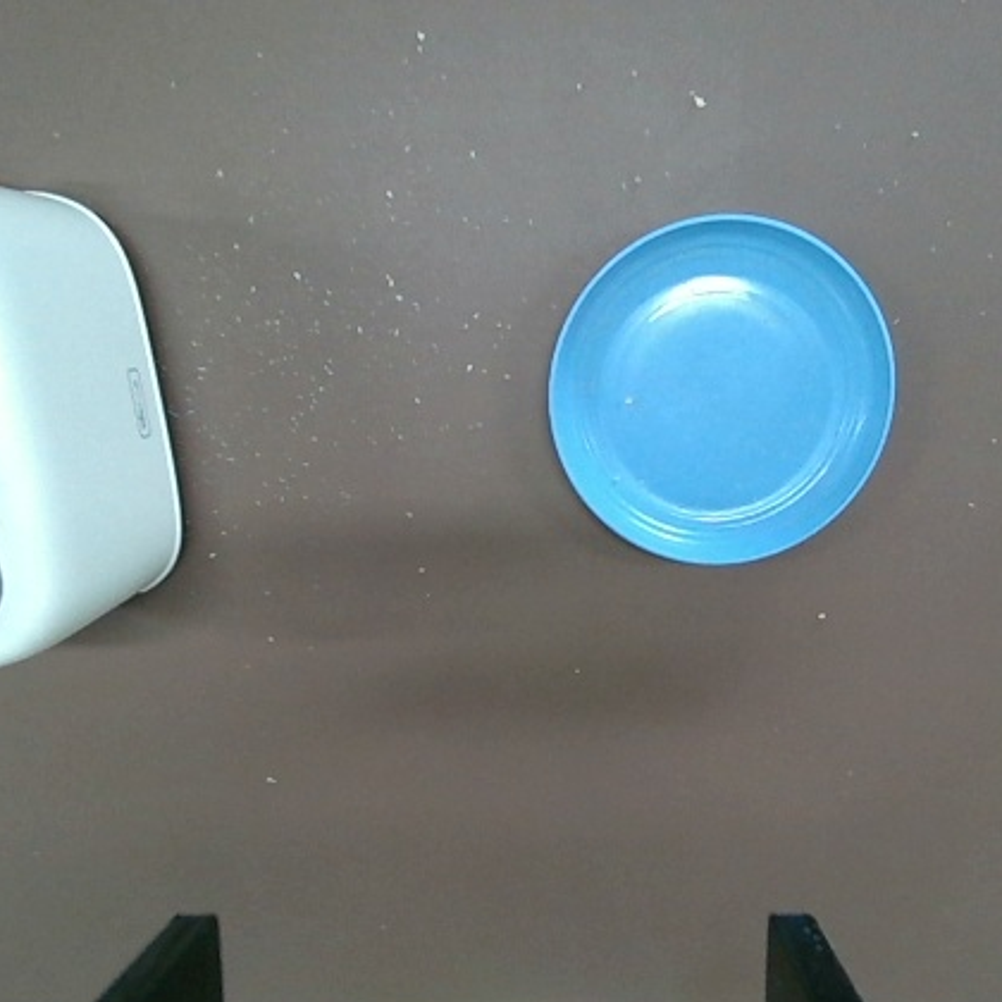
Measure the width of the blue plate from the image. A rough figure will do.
20 centimeters
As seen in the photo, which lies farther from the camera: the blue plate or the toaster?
the blue plate
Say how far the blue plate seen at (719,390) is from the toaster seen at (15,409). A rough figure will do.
36 centimeters
